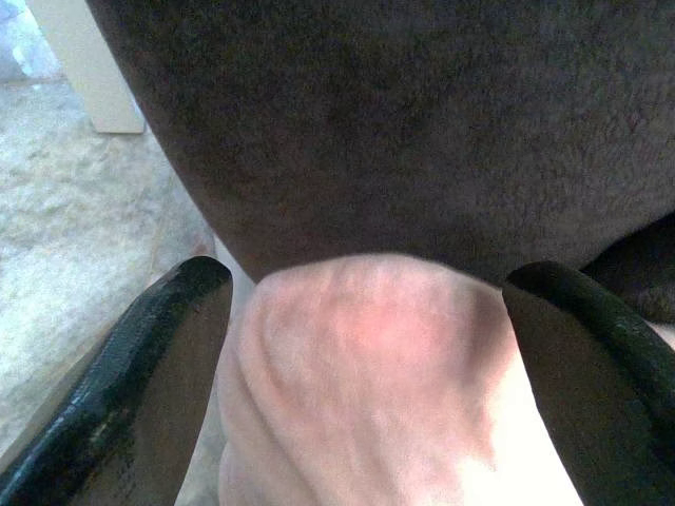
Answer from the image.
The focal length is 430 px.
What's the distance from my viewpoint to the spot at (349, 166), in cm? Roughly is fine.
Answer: 15 centimetres.
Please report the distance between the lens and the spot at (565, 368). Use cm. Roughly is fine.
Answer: 8 centimetres.
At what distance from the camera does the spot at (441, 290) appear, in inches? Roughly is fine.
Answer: 4 inches.
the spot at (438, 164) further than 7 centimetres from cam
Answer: Yep.
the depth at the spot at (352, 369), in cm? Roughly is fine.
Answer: 10 centimetres.
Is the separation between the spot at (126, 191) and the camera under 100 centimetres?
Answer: Yep.
